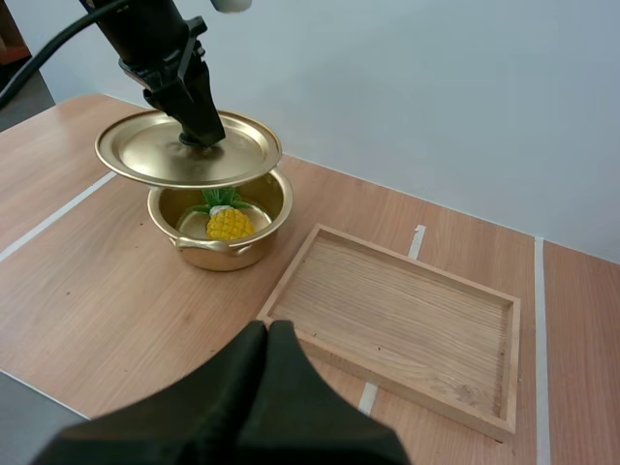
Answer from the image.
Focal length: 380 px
Could you tell me how far apart the tray at (397, 319) and the pineapple at (228, 223) really are? I need it in cm. Leave out the unit. Answer: 21.9
the depth at the tray? I need it in cm. Leave out the unit. Answer: 41.7
Report the longest visible dimension of the tray. I need it in cm. Leave out the unit. Answer: 26.0
